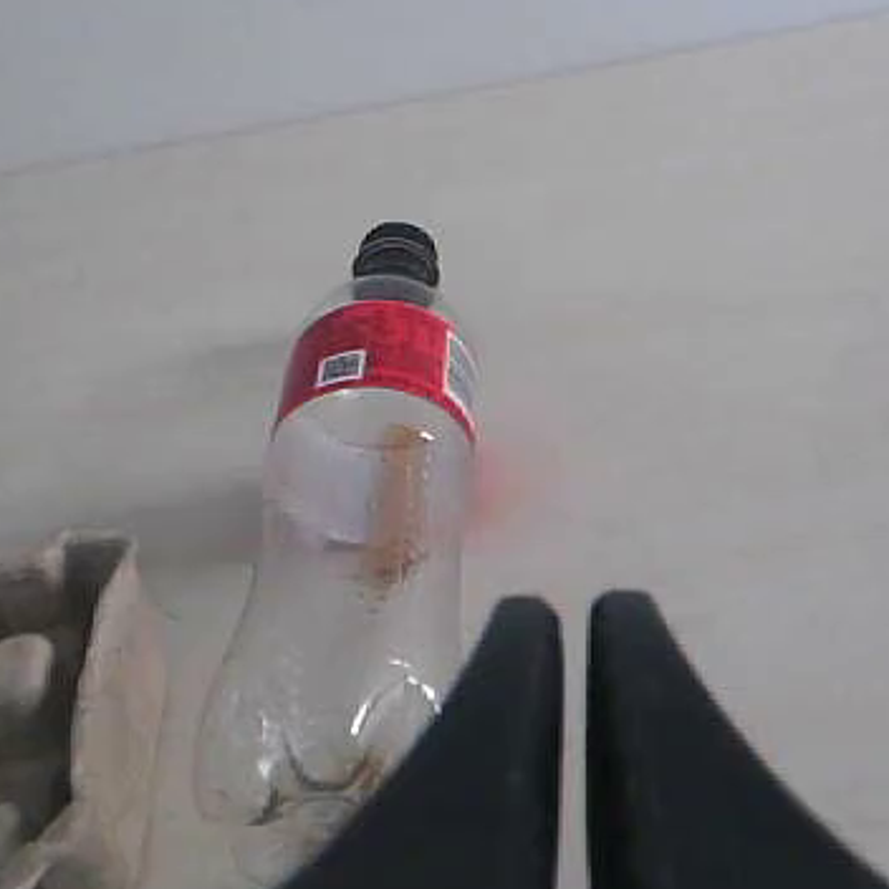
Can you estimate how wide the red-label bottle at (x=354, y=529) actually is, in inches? approximately 2.5 in
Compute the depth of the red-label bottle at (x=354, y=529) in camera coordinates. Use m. approximately 0.365 m
